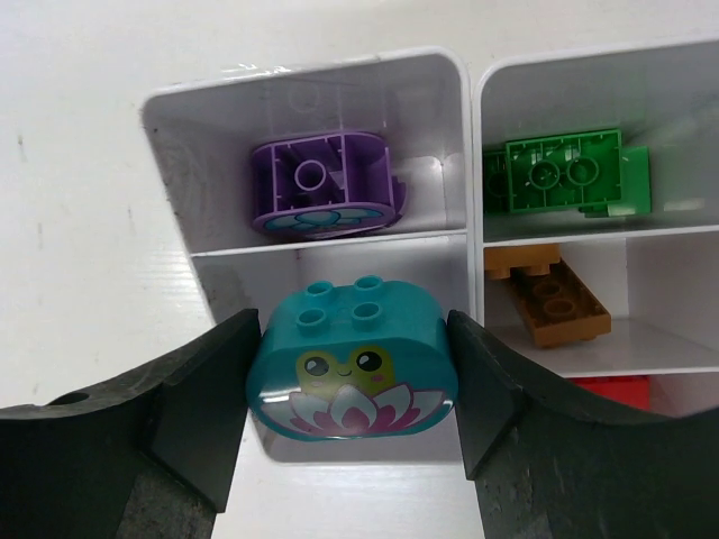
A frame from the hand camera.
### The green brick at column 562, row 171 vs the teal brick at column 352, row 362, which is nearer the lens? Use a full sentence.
Of the green brick at column 562, row 171 and the teal brick at column 352, row 362, the camera is closer to the teal brick.

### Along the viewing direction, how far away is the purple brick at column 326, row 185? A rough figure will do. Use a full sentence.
The distance between the lens and the purple brick at column 326, row 185 is 18 cm.

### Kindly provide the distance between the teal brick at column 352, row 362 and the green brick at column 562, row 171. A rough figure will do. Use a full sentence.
The direct distance between the teal brick at column 352, row 362 and the green brick at column 562, row 171 works out to 14 cm.

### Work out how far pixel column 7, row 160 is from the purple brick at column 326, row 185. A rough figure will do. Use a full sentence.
The estimated distance from the purple brick at column 326, row 185 to pixel column 7, row 160 is 24 cm.

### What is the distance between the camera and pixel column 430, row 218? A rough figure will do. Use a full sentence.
The distance from the camera to pixel column 430, row 218 is 24 cm.

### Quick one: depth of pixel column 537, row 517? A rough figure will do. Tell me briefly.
Pixel column 537, row 517 is at a depth of 7 cm.

